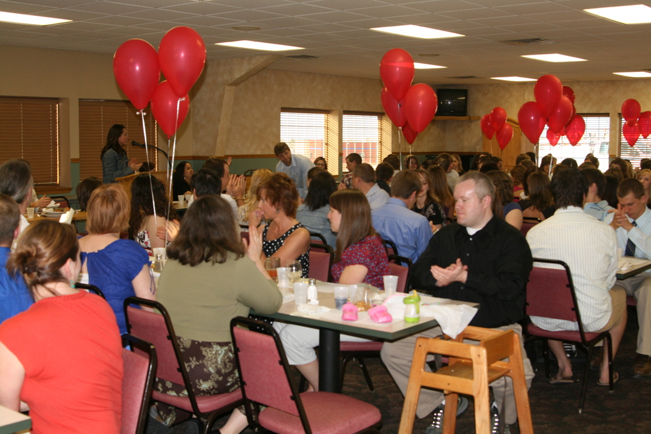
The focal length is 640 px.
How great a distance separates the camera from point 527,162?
29.4 feet

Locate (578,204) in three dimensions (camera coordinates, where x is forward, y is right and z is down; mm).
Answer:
(3797, 1500, -75)

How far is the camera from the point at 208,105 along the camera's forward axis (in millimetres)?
10750

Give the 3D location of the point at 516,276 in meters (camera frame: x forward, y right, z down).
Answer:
(3.05, 0.91, 0.29)

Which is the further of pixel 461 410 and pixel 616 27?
pixel 616 27

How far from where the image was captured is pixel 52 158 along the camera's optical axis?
9406 mm

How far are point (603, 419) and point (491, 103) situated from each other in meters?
12.8

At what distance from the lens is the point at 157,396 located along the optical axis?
9.23ft

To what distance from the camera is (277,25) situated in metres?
7.26

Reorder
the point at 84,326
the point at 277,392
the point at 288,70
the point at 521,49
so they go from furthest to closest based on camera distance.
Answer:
the point at 288,70, the point at 521,49, the point at 277,392, the point at 84,326

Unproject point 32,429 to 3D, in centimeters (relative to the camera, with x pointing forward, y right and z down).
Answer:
(192, -88, 64)

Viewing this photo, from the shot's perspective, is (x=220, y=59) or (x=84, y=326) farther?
(x=220, y=59)

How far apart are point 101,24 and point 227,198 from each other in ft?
9.61

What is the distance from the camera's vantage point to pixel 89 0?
5.92 m

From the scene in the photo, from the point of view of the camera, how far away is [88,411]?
190cm

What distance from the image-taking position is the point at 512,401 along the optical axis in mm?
3023

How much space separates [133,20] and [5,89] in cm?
282

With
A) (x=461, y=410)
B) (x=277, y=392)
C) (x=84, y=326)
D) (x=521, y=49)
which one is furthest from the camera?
(x=521, y=49)

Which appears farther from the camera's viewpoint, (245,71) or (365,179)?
(245,71)

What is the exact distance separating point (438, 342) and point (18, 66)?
26.6 ft

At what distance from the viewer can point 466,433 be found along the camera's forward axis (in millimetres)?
3367

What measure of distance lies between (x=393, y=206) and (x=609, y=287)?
5.49 ft

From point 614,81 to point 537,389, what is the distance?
12.1m
